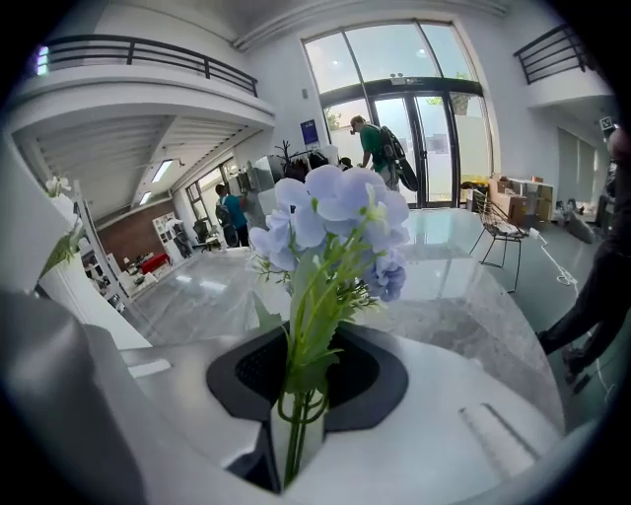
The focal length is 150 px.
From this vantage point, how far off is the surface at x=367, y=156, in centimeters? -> 167.1 cm from the camera.
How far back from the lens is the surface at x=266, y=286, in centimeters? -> Its depth is about 33.6 cm.
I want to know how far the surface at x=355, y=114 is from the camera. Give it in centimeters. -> Somewhere near 233.8 cm.
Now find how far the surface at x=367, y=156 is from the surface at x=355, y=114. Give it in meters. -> Somewhere around 1.639 m.
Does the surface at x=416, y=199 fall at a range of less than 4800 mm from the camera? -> yes
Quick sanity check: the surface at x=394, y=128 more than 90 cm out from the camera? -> yes
